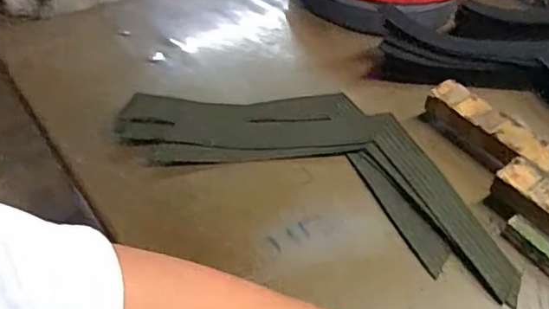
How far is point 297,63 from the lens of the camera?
0.70m

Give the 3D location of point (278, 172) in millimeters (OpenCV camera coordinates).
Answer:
(4, 17, 556)

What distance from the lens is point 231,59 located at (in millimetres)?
733

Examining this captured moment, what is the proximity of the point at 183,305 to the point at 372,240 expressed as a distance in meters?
0.25

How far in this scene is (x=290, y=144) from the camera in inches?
22.76

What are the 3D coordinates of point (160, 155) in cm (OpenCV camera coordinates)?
(-10.3, 0.1, 55.4)

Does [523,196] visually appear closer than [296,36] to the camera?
Yes

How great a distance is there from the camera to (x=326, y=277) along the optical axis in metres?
0.48

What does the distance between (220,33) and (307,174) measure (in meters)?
0.29

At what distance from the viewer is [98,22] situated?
73.0cm

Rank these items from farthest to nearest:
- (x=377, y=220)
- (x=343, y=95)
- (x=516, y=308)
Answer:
(x=343, y=95) > (x=377, y=220) > (x=516, y=308)

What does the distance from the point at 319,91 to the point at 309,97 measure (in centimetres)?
1.8

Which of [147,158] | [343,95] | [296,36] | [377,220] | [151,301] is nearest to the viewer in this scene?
[151,301]

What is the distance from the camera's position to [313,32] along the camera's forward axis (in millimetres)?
745

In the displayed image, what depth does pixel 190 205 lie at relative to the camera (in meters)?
0.55

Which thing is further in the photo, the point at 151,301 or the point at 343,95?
the point at 343,95

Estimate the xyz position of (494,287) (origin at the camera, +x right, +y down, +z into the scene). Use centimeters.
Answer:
(17.9, 10.8, 46.0)

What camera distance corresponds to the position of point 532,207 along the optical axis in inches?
18.96

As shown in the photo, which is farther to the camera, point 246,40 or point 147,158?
point 246,40

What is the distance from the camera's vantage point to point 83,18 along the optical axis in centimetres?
73.0

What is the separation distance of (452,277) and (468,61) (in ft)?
0.92

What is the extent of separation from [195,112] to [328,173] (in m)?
0.15

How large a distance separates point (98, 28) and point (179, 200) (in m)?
0.28
